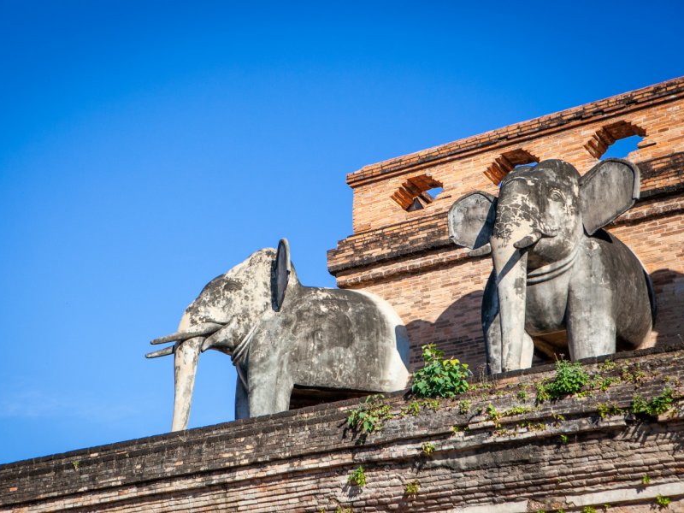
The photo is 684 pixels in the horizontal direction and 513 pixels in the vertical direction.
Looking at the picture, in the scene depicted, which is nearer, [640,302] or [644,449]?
[644,449]

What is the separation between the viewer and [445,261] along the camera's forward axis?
2955cm

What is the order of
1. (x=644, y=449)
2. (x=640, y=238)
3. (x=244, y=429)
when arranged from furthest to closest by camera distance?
(x=640, y=238) > (x=244, y=429) > (x=644, y=449)

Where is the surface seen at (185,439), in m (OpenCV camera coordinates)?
(-1.43, 1.68, 22.98)

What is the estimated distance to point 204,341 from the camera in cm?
2615

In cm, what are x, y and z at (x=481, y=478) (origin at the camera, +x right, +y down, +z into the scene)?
(107, 169, 1910)

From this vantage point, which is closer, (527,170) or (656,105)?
(527,170)

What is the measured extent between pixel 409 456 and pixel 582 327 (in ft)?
11.2

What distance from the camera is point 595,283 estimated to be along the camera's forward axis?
22811 millimetres

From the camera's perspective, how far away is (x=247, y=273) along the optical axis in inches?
1055

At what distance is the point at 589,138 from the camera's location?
29.2 meters

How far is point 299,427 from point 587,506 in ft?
12.0

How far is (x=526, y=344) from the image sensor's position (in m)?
23.1

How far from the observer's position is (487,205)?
2456cm

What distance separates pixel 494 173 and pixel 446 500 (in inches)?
460

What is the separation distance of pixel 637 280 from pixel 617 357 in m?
5.13

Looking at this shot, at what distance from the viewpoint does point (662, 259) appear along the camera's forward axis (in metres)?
26.2

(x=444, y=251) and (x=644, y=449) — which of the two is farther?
(x=444, y=251)

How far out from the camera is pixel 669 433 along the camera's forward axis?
17890 mm

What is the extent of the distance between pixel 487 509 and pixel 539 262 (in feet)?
14.9

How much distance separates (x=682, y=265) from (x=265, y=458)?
6.52 metres

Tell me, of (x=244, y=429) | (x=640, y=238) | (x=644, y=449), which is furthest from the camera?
(x=640, y=238)

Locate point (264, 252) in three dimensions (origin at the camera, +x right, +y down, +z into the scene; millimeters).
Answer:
(-843, -42, 27277)
